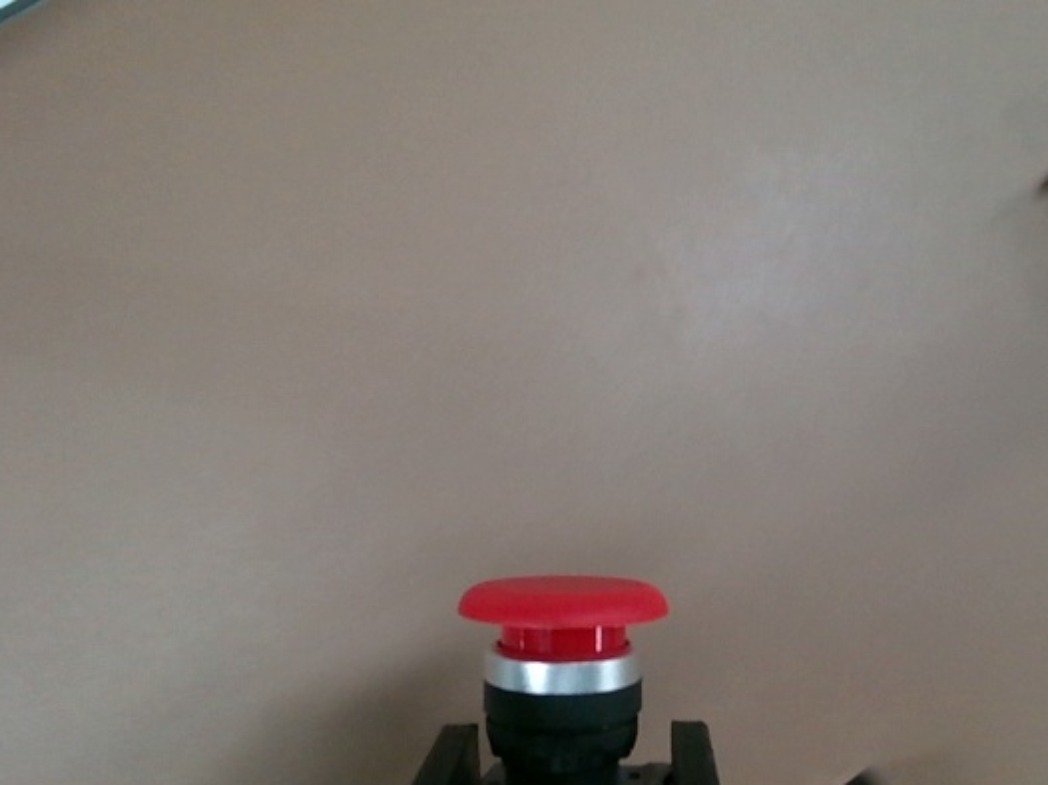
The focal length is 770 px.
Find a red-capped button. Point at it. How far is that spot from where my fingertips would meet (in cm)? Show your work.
Where the fingertips would meet: at (571, 762), depth ≈ 16.4 cm
Red-capped button: at (558, 616), depth ≈ 13.5 cm
Ahead = object depth - fingertip depth = 13.5 - 16.4 = -2.9 cm
Right of the fingertips ≈ 0.0 cm
Down from the fingertips ≈ -3.6 cm
Total distance = sqrt(ahead^2 + right^2 + down^2) = sqrt((-2.9)^2 + 0.0^2 + (-3.6)^2) = 4.6 cm
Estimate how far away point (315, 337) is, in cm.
42.4
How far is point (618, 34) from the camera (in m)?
0.42
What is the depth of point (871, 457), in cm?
43.7
